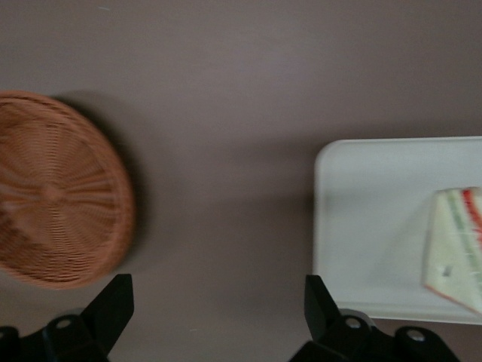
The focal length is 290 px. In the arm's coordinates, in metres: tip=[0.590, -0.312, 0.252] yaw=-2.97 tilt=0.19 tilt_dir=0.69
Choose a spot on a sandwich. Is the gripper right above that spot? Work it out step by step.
Sandwich: pixel (457, 246)
Where the gripper would land: (262, 176)
Offset right in the image ≈ 0.262 m
Offset up in the image ≈ -0.091 m
Image right, in the arm's axes = (cos(yaw), sin(yaw)) = (cos(-2.97), sin(-2.97)) = (-0.985, -0.171)
Image up, in the arm's axes = (-sin(yaw), cos(yaw)) = (0.171, -0.985)
Move = offset right × image right + offset up × image up = 0.262 × (-0.985, -0.171) + (-0.091) × (0.171, -0.985) = (-0.274, 0.045) m
Goal = tip + move = (0.590, -0.312) + (-0.274, 0.045) = (0.316, -0.267) m
Distance to move = √((-0.274)² + 0.045²) = 0.278 m
Lined up (within 0.02 m)? 0.278 ≥ 0.02, so no
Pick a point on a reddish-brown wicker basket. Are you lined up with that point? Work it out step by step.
Reddish-brown wicker basket: pixel (53, 188)
Where the gripper would land: (262, 176)
Offset right in the image ≈ -0.319 m
Offset up in the image ≈ -0.022 m
Image right, in the arm's axes = (cos(yaw), sin(yaw)) = (cos(-2.97), sin(-2.97)) = (-0.985, -0.171)
Image up, in the arm's axes = (-sin(yaw), cos(yaw)) = (0.171, -0.985)
Move = offset right × image right + offset up × image up = -0.319 × (-0.985, -0.171) + (-0.022) × (0.171, -0.985) = (0.310, 0.076) m
Goal = tip + move = (0.590, -0.312) + (0.310, 0.076) = (0.900, -0.236) m
Distance to move = √(0.310² + 0.076²) = 0.319 m
Lined up (within 0.02 m)? 0.319 ≥ 0.02, so no
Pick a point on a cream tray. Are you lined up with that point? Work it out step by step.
Cream tray: pixel (369, 218)
Where the gripper would land: (262, 176)
Offset right in the image ≈ 0.147 m
Offset up in the image ≈ -0.056 m
Image right, in the arm's axes = (cos(yaw), sin(yaw)) = (cos(-2.97), sin(-2.97)) = (-0.985, -0.171)
Image up, in the arm's axes = (-sin(yaw), cos(yaw)) = (0.171, -0.985)
Move = offset right × image right + offset up × image up = 0.147 × (-0.985, -0.171) + (-0.056) × (0.171, -0.985) = (-0.154, 0.030) m
Goal = tip + move = (0.590, -0.312) + (-0.154, 0.030) = (0.436, -0.282) m
Distance to move = √((-0.154)² + 0.030²) = 0.157 m
Lined up (within 0.02 m)? 0.157 ≥ 0.02, so no
